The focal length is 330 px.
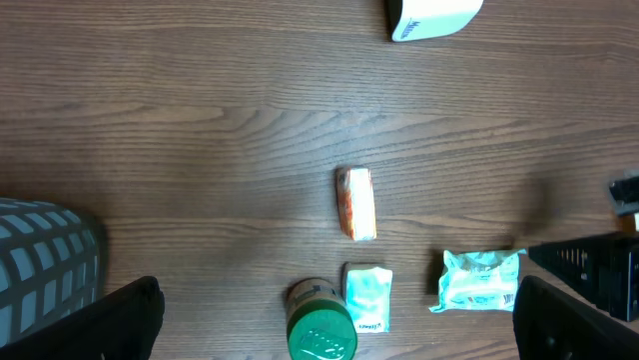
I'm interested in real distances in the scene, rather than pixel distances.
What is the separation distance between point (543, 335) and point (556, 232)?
0.422 metres

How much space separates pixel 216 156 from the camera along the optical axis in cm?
36.0

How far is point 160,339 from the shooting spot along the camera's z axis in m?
0.362

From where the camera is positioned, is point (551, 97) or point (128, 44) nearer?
point (128, 44)

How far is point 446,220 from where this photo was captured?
0.398 metres

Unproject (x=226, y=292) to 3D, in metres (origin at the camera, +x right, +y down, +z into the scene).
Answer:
(-0.108, 0.127, 0.369)

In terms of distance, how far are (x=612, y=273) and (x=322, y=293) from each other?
264mm

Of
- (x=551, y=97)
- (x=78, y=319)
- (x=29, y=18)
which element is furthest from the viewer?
(x=551, y=97)

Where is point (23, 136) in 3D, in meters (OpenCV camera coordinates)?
(-0.310, -0.046, 0.335)

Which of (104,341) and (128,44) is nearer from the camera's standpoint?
(104,341)

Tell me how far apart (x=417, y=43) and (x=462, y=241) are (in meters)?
0.247

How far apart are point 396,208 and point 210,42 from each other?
0.284m

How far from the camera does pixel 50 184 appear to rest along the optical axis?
13.40 inches

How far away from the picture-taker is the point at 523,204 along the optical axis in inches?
16.14

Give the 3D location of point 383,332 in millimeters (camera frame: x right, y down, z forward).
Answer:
(77, 186, 397)

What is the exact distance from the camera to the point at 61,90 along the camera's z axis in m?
0.338

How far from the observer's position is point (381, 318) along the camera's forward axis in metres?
0.362

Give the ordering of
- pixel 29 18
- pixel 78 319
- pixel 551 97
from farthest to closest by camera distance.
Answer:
pixel 551 97 → pixel 29 18 → pixel 78 319

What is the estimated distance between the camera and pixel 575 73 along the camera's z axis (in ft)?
1.346

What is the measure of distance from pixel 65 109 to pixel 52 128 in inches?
0.95

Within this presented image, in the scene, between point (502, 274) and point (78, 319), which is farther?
point (502, 274)

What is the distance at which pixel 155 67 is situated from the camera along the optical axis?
34.8 cm

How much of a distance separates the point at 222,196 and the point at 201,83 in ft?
0.414
